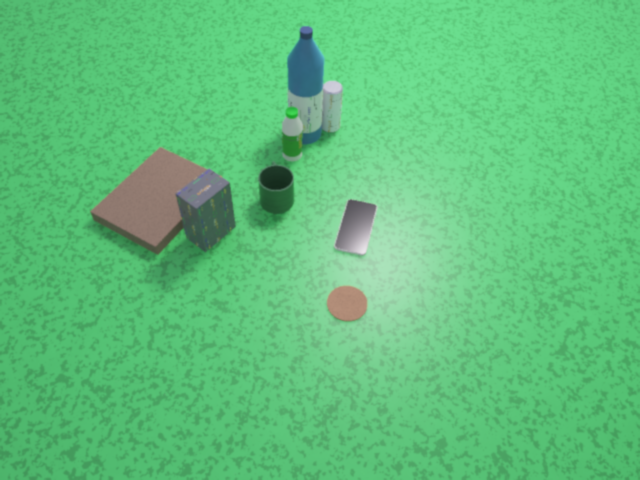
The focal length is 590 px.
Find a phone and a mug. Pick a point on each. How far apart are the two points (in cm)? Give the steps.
Phone: pixel (355, 227), depth ≈ 137.9 cm
Mug: pixel (276, 181), depth ≈ 143.4 cm
Difference across the image ≈ 21.9 cm
Depth difference = 143.4 - 137.9 = 5.5 cm
Total distance = √(difference across the image² + depth difference²) = √(21.9² + 5.5²) = 22.6 cm
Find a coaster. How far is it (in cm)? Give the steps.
Location: (347, 303)
Edges: (329, 294), (364, 311)
Apparent size = √((364 - 329)² + (311 - 294)²) = 39 px
Real size ≈ 8.4 cm
Distance = focal length × real size / apparent size = 590 × 8.4 / 39 = 127.1 cm
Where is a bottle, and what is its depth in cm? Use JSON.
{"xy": [292, 135], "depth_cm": 144.2}
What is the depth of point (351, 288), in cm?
128.3
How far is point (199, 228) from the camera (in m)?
1.265
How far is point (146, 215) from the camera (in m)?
1.350
